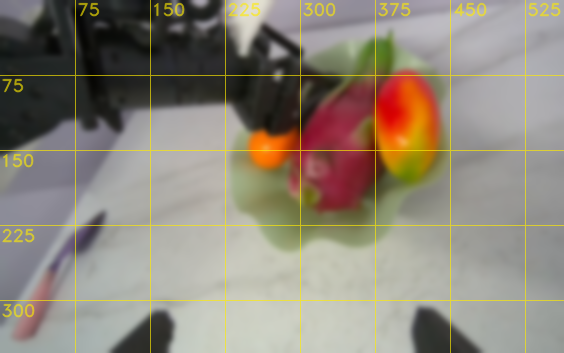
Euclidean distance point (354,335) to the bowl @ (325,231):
9 centimeters
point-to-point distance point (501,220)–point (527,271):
4 centimeters
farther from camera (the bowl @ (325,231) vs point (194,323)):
Point (194,323)
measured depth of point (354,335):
24 centimeters
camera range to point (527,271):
21 centimeters
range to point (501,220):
23 centimeters
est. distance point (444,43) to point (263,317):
36 centimeters
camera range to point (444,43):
32 centimeters
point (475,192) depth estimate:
24 centimeters
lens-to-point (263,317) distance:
29 centimeters
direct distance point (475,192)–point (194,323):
32 centimeters
